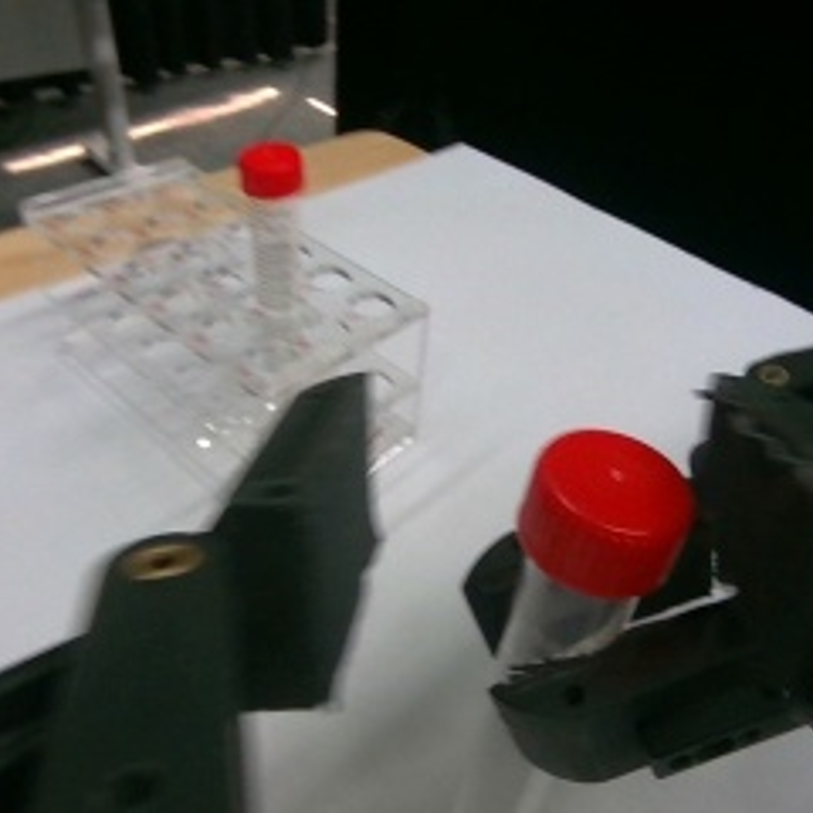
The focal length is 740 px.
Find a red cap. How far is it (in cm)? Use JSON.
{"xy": [608, 509], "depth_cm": 8.8}
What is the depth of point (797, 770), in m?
0.238
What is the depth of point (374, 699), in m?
0.239
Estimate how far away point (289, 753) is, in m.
0.223
